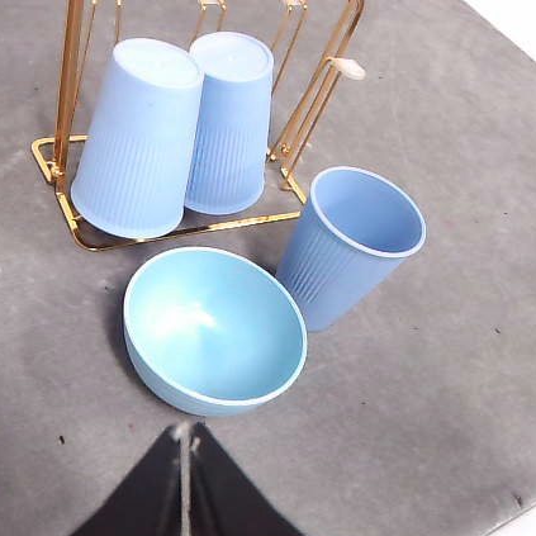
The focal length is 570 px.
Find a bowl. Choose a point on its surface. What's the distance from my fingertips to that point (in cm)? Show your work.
Where the fingertips would meet: at (190, 443), depth ~ 12.3 cm
Bowl: at (214, 326), depth ~ 41.1 cm
Ahead = object depth - fingertip depth = 41.1 - 12.3 = 28.8 cm
Right of the fingertips ~ 2.0 cm
Down from the fingertips ~ -1.4 cm
Distance = sqrt(ahead**2 + right**2 + down**2) = sqrt(28.8**2 + 2.0**2 + (-1.4)**2) = 28.9 cm
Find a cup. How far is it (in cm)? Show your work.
Pixel: (360, 227)
Edges: (308, 203), (377, 284)
Size in the image = sqrt((377 - 308)**2 + (284 - 203)**2) = 106 px
True size ~ 7.4 cm
Depth = focal length * true size / size in the image = 570 * 7.4 / 106 = 39.8 cm
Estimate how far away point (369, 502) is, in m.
0.377
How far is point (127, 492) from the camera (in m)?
0.092
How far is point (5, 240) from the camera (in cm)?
42.6
